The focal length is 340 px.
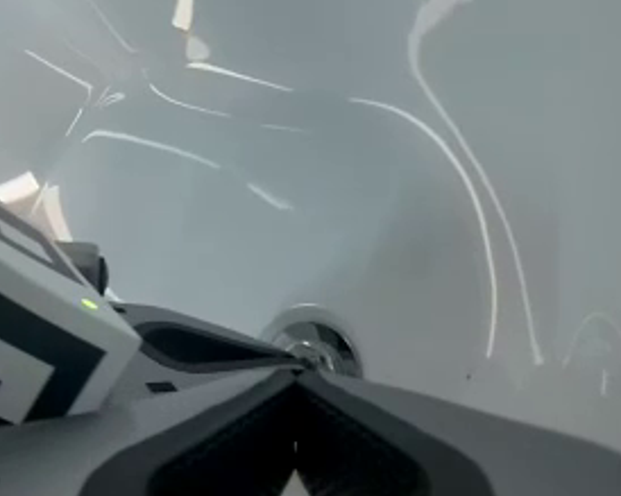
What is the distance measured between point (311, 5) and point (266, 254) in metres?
0.154

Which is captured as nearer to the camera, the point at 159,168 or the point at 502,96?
the point at 502,96

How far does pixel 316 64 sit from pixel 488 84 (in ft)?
0.335

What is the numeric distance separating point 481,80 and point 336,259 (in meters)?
0.118

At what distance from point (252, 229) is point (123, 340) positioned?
0.164 meters

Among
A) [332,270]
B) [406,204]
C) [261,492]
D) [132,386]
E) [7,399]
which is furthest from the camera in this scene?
[332,270]

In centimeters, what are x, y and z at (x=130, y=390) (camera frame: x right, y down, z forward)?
(-6.4, 5.3, 11.1)

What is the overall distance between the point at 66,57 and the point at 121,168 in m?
0.239

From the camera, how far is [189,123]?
27.9cm

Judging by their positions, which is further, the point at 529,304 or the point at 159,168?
the point at 159,168

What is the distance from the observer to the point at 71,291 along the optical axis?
0.076 metres

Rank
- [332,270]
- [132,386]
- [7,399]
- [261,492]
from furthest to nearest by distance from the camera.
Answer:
[332,270]
[132,386]
[261,492]
[7,399]

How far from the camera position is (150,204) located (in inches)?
12.22

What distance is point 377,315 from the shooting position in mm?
177

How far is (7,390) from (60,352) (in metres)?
0.021

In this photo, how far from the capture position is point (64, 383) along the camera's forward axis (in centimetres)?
7.3

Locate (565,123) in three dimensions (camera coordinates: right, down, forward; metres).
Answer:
(0.095, -0.044, 0.106)

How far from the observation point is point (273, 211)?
22.7 cm

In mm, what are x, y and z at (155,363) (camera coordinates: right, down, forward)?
(-63, 49, 131)

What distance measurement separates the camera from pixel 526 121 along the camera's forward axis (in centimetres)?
11.6

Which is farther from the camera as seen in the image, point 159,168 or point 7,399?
point 159,168

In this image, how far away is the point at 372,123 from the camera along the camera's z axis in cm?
17.1

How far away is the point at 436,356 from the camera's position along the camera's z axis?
0.156 metres
